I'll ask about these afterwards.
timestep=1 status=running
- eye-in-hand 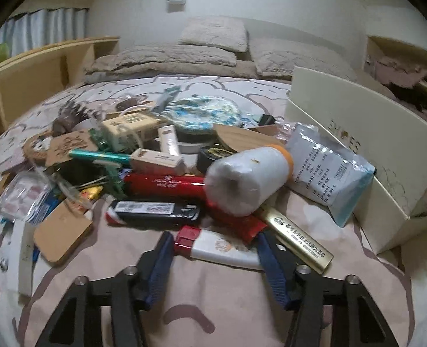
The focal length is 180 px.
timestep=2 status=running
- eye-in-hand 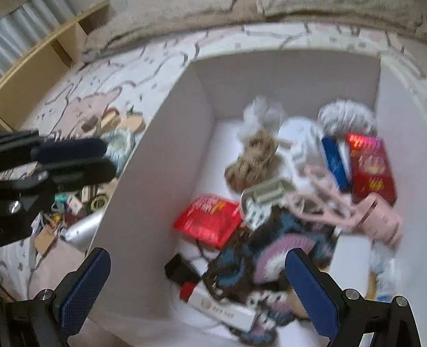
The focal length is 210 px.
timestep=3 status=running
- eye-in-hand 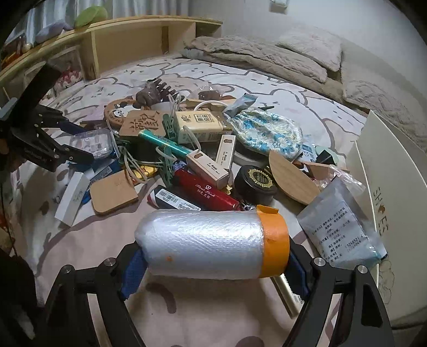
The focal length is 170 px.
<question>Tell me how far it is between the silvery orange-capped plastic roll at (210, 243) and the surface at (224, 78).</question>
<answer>A straight line from the silvery orange-capped plastic roll at (210, 243) to the surface at (224, 78) would be 25.3 inches long.</answer>
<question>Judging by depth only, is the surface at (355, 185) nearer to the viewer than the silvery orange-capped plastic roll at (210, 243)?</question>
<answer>no</answer>
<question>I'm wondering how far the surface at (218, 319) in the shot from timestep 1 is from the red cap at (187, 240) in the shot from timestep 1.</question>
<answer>distance from the red cap at (187, 240) in the shot from timestep 1 to the surface at (218, 319) in the shot from timestep 1 is roughly 2.3 inches</answer>
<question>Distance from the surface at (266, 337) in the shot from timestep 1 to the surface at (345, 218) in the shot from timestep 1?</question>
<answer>From the surface at (345, 218) in the shot from timestep 1 to the surface at (266, 337) in the shot from timestep 1 it is 4.9 inches.</answer>
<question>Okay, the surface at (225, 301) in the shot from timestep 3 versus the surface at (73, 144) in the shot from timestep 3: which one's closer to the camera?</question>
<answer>Measured from the camera, the closer of the surface at (225, 301) in the shot from timestep 3 and the surface at (73, 144) in the shot from timestep 3 is the surface at (225, 301) in the shot from timestep 3.</answer>
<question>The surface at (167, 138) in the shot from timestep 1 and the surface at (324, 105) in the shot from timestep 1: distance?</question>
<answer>The surface at (167, 138) in the shot from timestep 1 and the surface at (324, 105) in the shot from timestep 1 sit about 8.3 inches from each other.</answer>
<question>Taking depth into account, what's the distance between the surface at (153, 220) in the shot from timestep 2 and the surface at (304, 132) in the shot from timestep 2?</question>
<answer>The Euclidean distance from the surface at (153, 220) in the shot from timestep 2 to the surface at (304, 132) in the shot from timestep 2 measures 8.5 inches.</answer>
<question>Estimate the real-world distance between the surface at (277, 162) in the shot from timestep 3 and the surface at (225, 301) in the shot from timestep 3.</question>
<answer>In the real scene, the surface at (277, 162) in the shot from timestep 3 and the surface at (225, 301) in the shot from timestep 3 are separated by 6.2 inches, point to point.</answer>
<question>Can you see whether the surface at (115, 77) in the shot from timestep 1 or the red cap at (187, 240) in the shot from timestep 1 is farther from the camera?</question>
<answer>For the surface at (115, 77) in the shot from timestep 1 versus the red cap at (187, 240) in the shot from timestep 1, the deeper object is the surface at (115, 77) in the shot from timestep 1.</answer>
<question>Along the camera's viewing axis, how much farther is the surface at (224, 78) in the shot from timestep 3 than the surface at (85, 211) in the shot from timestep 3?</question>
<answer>The surface at (224, 78) in the shot from timestep 3 is farther from the camera than the surface at (85, 211) in the shot from timestep 3 by 16.7 inches.</answer>
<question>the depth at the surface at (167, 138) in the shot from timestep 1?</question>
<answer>The surface at (167, 138) in the shot from timestep 1 is at a depth of 8.0 inches.</answer>
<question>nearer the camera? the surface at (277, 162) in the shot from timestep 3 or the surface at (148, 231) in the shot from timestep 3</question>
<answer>Of the surface at (277, 162) in the shot from timestep 3 and the surface at (148, 231) in the shot from timestep 3, nearest the camera position is the surface at (148, 231) in the shot from timestep 3.</answer>
